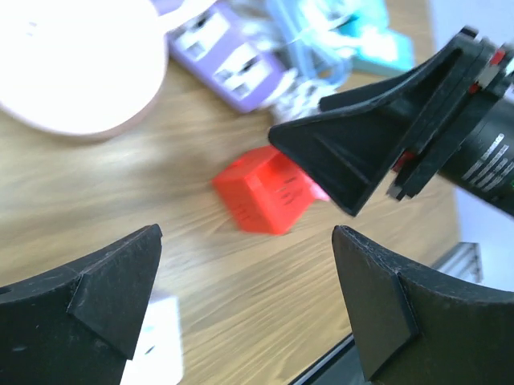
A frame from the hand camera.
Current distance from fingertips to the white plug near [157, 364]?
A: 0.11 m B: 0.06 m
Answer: A
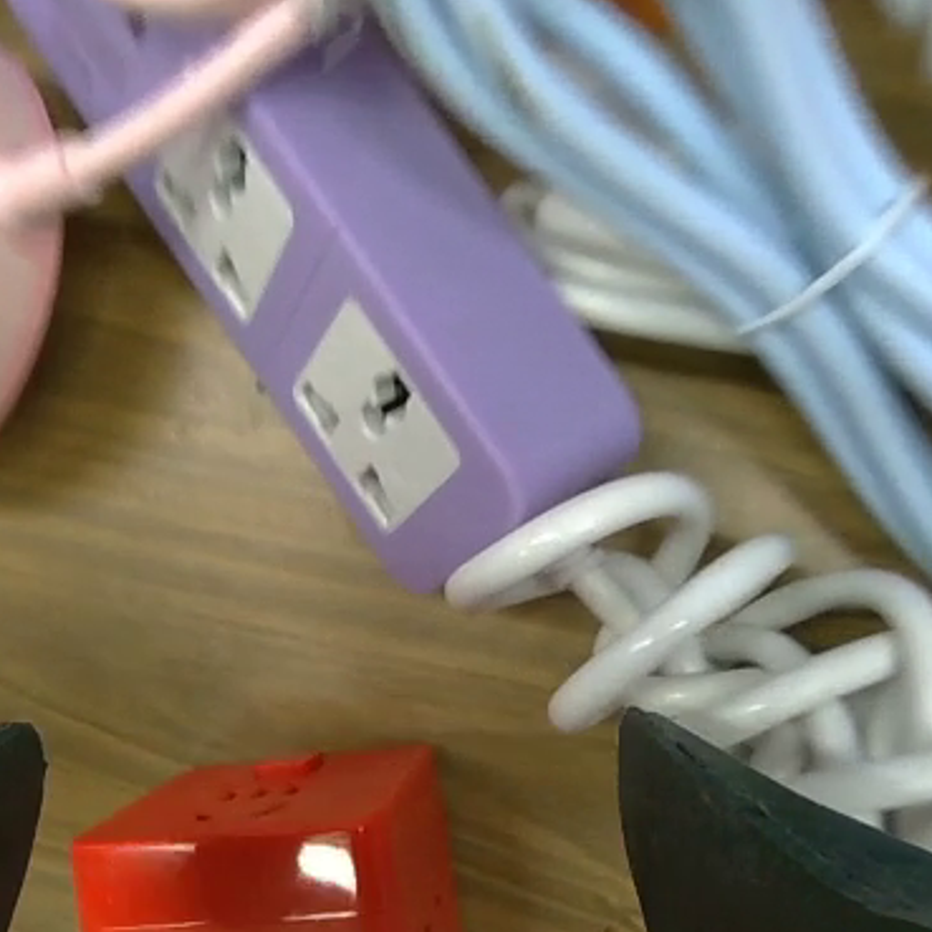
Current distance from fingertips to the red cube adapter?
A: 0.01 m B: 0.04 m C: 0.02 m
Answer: B
